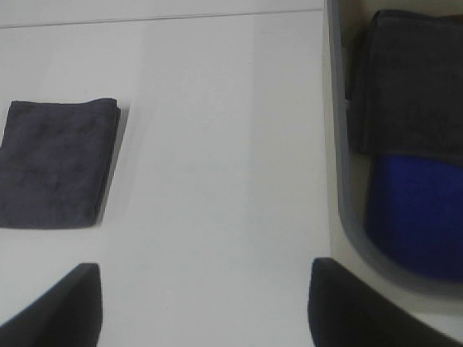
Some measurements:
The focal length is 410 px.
Input: How far do the arm's fingertips sit from the dark grey cloth at pixel (408, 82)?
Options: 10.9 cm | 21.8 cm | 5.5 cm | 43.4 cm
Output: 43.4 cm
Input: How far do the arm's fingertips sit from the blue cloth at pixel (417, 206)?
Options: 20.6 cm | 62.0 cm | 11.9 cm | 35.8 cm
Output: 35.8 cm
